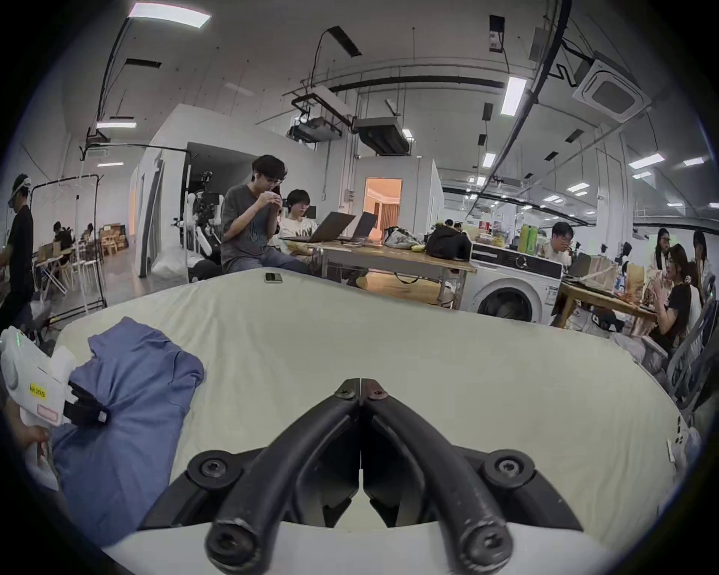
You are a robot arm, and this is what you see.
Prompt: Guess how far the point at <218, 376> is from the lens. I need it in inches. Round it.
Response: 12 in or so.

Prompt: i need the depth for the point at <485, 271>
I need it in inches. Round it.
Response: 40 in from the camera.

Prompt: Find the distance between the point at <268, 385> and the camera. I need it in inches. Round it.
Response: Depth: 13 in.

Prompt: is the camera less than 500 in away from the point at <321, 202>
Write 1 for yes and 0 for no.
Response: 1

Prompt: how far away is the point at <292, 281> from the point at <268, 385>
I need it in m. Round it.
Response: Estimated: 0.67 m.

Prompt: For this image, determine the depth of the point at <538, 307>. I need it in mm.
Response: About 924 mm from the camera.

